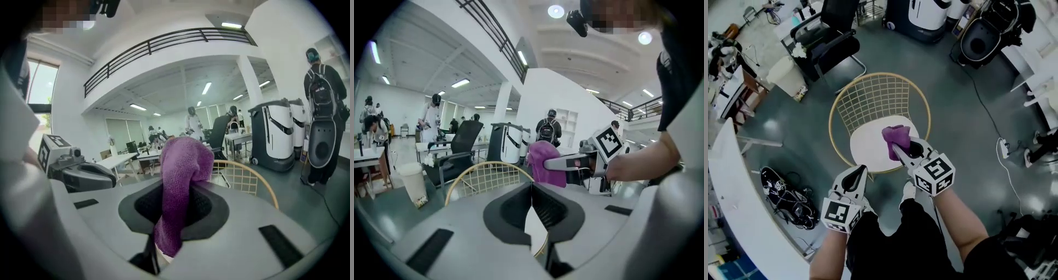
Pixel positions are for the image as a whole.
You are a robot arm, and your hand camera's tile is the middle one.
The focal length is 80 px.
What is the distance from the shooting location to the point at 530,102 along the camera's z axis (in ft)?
9.134

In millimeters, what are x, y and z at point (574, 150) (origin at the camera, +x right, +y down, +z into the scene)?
(1325, 294, 2320)

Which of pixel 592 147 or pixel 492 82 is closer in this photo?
pixel 592 147

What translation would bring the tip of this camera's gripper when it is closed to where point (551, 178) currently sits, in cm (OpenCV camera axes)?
(4.4, 4.1, 8.4)

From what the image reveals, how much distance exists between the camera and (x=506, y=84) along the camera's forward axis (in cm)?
213.7

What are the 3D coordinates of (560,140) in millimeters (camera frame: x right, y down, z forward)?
(942, -21, 2492)

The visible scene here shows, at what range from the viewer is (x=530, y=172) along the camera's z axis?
6.574 ft

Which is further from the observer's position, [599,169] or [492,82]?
[492,82]

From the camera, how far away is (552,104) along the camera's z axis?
257.3 centimetres

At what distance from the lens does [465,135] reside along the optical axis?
0.877 m

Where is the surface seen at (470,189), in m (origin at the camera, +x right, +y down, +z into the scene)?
(-0.871, 0.705, 0.958)

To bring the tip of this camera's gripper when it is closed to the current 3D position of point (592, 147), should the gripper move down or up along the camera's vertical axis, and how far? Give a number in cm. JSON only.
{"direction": "up", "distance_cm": 4.0}

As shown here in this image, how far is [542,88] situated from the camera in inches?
105.36

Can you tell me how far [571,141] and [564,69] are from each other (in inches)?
209.18

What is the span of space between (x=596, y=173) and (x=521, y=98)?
3.237 metres

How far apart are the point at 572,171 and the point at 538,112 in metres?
2.703

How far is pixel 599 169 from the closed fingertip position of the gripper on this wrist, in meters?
0.137

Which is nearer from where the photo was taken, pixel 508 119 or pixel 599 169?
pixel 599 169

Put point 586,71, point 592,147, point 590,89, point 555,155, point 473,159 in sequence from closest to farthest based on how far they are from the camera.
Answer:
point 592,147 → point 555,155 → point 473,159 → point 586,71 → point 590,89

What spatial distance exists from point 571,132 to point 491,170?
2405 mm

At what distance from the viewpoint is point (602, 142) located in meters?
0.142

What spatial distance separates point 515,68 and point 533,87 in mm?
972

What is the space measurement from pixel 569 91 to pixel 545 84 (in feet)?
3.000

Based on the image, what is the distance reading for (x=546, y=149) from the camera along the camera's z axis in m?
0.214

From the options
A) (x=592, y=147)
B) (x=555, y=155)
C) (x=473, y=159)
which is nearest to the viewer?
(x=592, y=147)

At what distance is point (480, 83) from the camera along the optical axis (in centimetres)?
263.9

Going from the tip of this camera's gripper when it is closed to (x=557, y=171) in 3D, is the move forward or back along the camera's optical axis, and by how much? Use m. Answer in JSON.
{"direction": "forward", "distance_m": 0.081}
